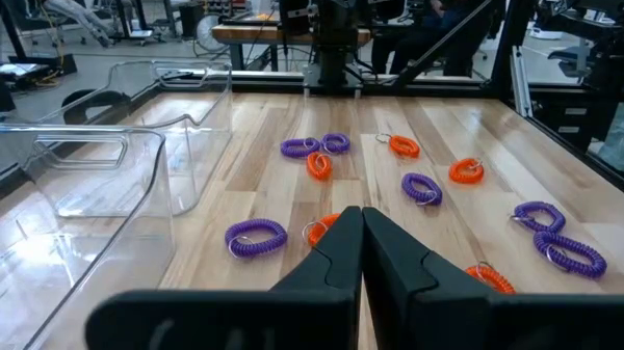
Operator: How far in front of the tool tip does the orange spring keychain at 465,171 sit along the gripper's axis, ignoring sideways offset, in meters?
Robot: 0.309
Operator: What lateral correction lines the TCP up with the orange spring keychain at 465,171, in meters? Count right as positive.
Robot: 0.156
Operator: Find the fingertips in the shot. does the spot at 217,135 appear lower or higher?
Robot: Higher.
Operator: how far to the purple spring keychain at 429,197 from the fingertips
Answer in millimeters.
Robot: 281
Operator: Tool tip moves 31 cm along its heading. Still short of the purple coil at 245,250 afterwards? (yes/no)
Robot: No.
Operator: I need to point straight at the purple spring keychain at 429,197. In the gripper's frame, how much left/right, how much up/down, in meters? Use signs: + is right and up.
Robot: 0.092, -0.105
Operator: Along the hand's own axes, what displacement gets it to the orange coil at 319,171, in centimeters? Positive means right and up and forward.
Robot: -3.1, -9.2, 29.1
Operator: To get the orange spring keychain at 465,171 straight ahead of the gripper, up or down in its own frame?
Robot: down
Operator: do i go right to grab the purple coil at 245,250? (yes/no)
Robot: No.
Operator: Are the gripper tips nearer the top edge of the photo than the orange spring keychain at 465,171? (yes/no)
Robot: No.
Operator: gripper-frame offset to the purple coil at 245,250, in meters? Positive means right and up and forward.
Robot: -0.089, -0.114, 0.154
